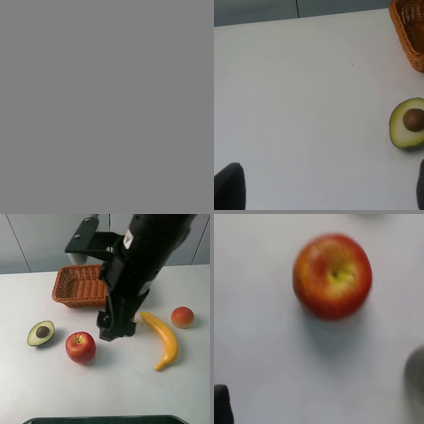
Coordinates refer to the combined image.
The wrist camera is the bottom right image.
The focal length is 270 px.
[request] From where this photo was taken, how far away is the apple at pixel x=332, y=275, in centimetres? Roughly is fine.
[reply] 25cm
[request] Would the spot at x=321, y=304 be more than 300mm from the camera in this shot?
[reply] no
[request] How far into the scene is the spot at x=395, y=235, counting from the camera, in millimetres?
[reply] 304mm
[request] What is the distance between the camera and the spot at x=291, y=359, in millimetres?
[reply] 316mm
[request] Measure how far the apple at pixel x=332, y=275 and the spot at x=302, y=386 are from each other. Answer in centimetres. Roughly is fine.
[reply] 14cm
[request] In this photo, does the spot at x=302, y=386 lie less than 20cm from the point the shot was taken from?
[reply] no
